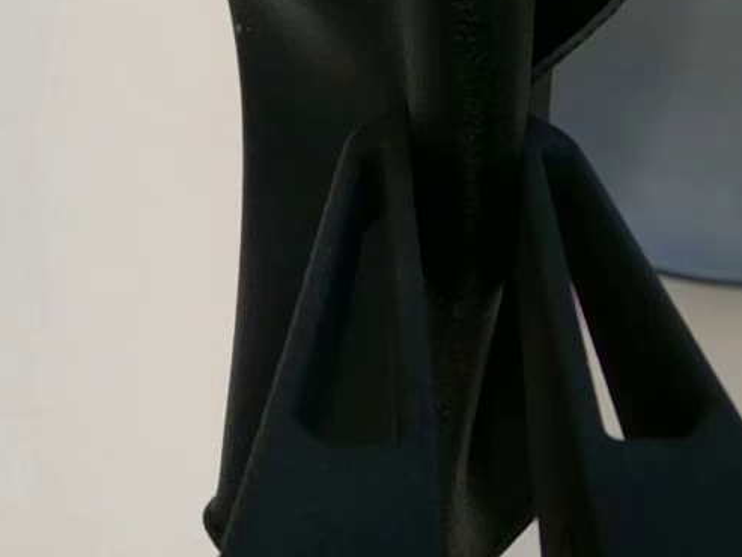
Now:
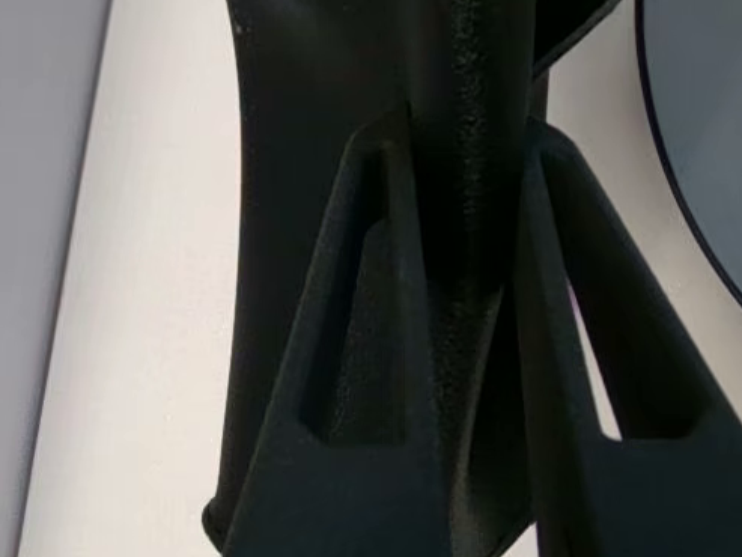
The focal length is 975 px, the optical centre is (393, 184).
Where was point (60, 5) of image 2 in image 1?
out of view
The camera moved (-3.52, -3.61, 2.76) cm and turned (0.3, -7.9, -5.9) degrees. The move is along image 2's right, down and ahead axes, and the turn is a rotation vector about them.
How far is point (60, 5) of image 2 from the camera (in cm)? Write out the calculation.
Match in image 1: out of view, so can't triangulate
Estimated depth ≈ 32.0 cm
